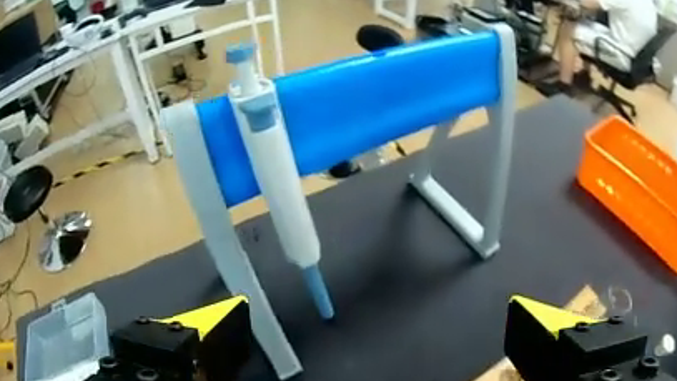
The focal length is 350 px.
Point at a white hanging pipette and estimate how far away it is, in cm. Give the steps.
Pixel: (273, 175)
Edges: (260, 188), (300, 176)
Size in pixels = sqrt((300 - 260)^2 + (188 - 176)^2) = 42 px
Actual size ≈ 2.4 cm
Distance = focal length * actual size / size in pixels = 350 * 2.4 / 42 = 20.0 cm
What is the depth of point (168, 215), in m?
1.400
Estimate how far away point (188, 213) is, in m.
1.417
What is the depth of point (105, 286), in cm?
35.3
